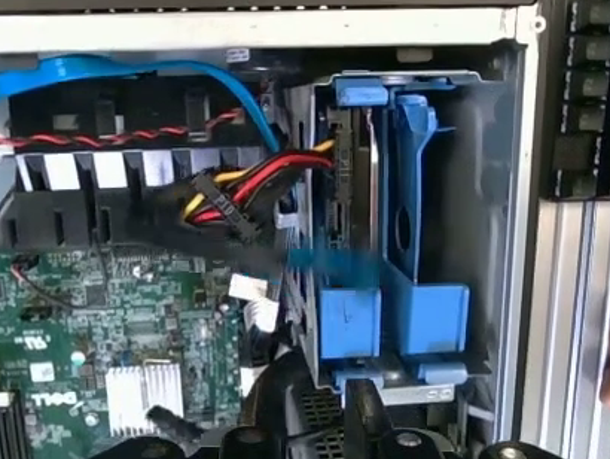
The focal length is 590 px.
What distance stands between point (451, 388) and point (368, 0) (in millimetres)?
144

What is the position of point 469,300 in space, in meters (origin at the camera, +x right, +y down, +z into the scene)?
(0.067, 0.029, 0.243)

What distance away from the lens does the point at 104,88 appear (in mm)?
235

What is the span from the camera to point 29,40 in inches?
6.58

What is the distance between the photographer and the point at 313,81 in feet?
0.691

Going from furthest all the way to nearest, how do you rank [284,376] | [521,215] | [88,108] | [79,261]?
1. [79,261]
2. [284,376]
3. [88,108]
4. [521,215]

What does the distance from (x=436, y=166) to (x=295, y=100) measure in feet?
0.239

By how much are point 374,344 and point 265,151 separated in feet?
0.313

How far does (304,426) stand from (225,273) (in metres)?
0.101

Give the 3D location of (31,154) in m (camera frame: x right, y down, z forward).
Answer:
(-0.115, -0.032, 0.240)

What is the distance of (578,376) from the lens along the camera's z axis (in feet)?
1.392

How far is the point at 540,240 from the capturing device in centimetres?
39.7

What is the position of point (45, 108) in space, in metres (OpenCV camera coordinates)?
(-0.107, -0.050, 0.235)

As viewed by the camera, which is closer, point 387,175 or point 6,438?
point 387,175

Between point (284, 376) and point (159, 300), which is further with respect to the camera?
point (159, 300)

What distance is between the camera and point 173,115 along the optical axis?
0.791ft

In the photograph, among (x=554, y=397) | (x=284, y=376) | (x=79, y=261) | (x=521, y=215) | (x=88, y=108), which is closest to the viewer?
(x=521, y=215)

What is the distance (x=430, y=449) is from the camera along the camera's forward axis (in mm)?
106

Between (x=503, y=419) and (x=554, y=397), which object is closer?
(x=503, y=419)

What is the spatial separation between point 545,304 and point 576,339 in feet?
0.122

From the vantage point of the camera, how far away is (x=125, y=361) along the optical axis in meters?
0.349

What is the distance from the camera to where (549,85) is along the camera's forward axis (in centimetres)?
36.0

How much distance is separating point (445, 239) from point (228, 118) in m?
0.109
